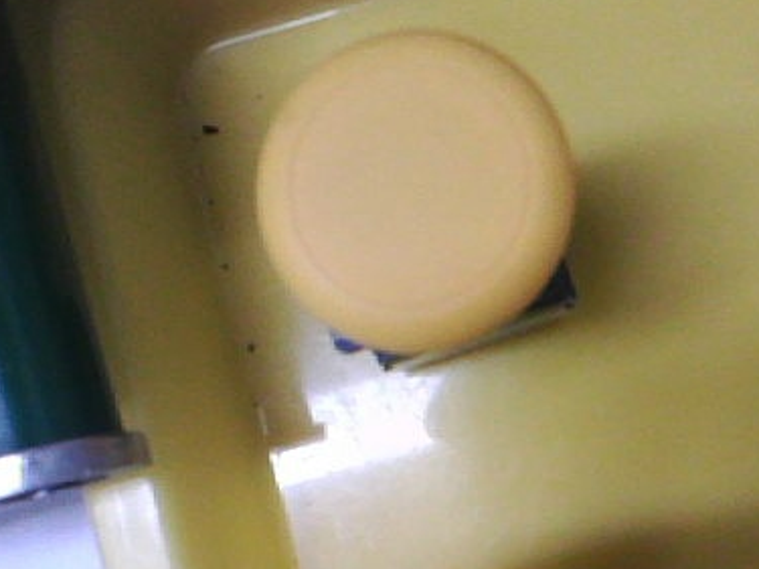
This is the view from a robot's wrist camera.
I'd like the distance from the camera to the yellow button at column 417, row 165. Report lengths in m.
Looks like 0.122 meters.
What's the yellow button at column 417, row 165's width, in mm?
I'd put it at 40 millimeters.
